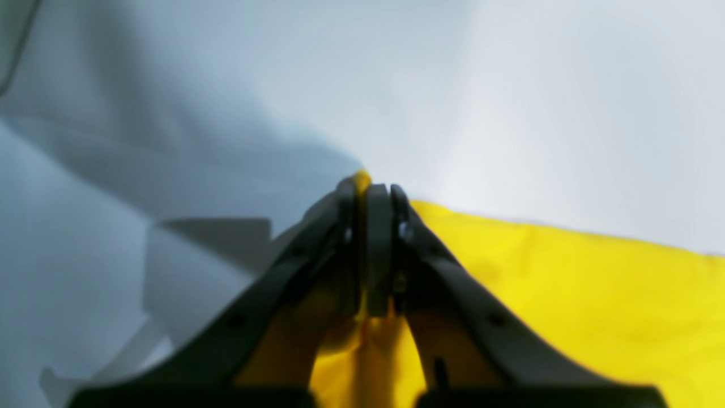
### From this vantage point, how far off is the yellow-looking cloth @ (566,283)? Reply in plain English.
About 4.8in.

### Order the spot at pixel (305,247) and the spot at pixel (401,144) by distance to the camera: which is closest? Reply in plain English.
The nearer one is the spot at pixel (305,247).

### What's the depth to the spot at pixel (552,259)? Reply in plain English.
It's about 4.7in away.

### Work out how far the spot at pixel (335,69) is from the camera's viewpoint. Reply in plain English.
It's 4.6in away.

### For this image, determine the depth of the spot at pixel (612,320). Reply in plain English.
Roughly 4.8in from the viewpoint.

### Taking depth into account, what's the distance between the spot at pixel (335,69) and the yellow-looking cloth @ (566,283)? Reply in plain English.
That's roughly 4.8in.

